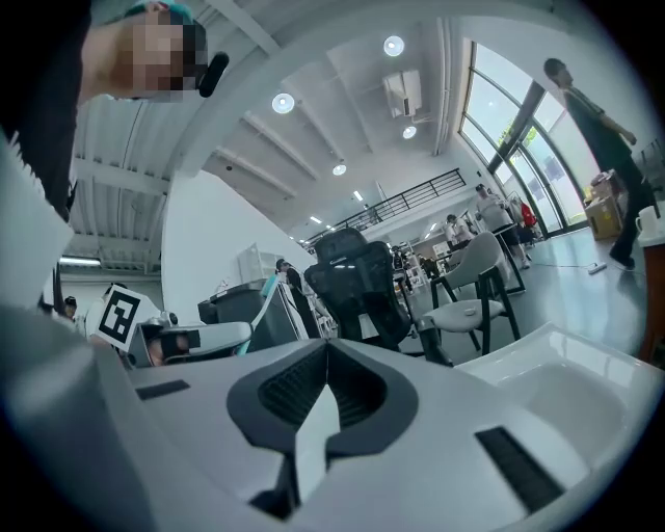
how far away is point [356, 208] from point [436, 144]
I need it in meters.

approx 3.88 metres

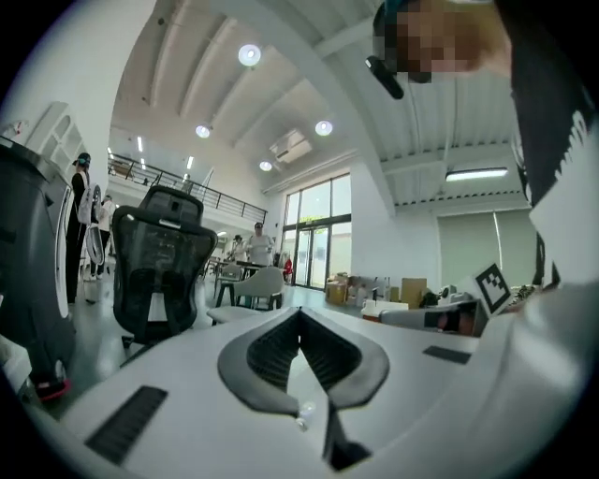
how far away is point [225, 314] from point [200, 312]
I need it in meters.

approx 1.46 metres

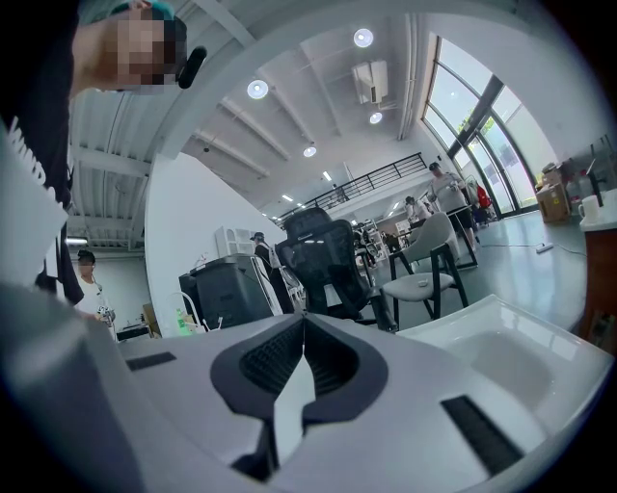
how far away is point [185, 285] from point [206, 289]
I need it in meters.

approx 0.23 metres

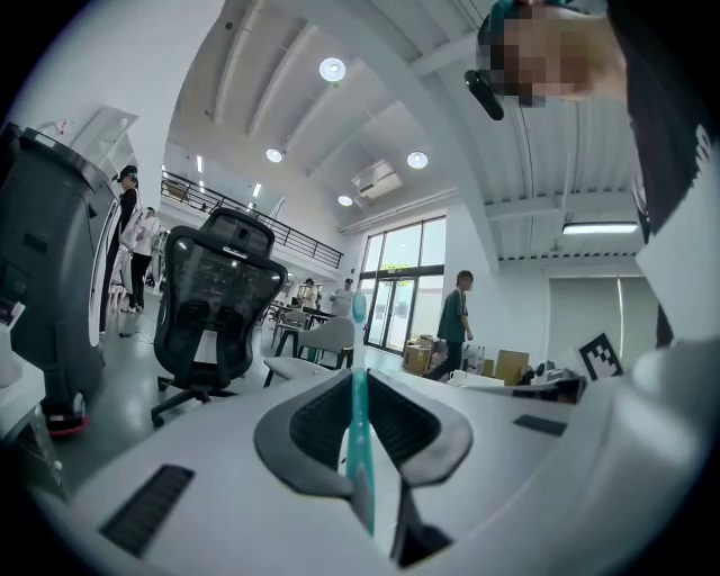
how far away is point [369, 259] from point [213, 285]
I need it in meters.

approx 5.80 metres

